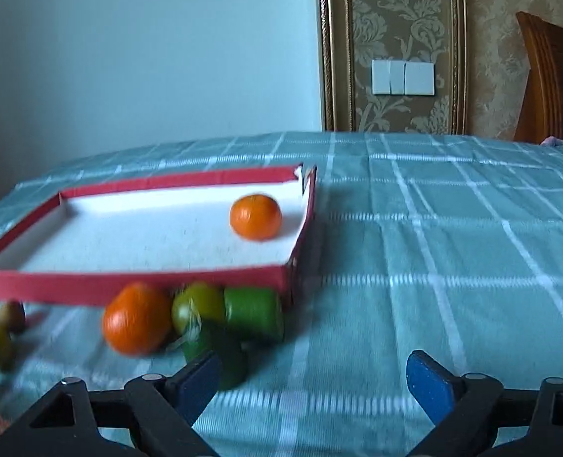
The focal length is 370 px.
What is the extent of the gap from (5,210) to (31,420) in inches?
25.11

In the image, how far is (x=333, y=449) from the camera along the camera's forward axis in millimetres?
139

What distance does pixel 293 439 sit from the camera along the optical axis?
0.146m

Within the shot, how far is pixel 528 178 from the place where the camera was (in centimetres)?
43.0

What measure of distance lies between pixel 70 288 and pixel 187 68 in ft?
2.583

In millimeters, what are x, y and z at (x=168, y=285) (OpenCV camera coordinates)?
(-71, 34, 224)

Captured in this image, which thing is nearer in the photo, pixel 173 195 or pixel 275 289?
pixel 275 289

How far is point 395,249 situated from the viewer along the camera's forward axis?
286mm

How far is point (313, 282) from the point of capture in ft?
0.843

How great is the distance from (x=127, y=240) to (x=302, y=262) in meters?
0.179

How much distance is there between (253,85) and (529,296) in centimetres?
85.1

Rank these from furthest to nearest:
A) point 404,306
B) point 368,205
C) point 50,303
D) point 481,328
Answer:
point 368,205, point 50,303, point 404,306, point 481,328

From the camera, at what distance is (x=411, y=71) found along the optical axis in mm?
854

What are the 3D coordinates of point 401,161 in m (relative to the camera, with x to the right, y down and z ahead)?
(0.167, -0.097, 0.499)

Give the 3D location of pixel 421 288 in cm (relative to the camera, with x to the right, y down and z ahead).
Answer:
(9.6, 4.0, 23.8)

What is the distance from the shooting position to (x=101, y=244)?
34.0 centimetres

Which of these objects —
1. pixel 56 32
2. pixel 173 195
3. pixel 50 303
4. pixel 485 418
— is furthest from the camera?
pixel 56 32

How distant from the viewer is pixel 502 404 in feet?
0.232

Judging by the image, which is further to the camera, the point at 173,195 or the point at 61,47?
the point at 61,47

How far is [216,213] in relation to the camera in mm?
374

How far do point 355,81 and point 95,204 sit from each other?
2.247ft

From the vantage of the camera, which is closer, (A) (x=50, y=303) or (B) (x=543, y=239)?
(A) (x=50, y=303)

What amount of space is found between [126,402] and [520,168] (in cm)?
57.1
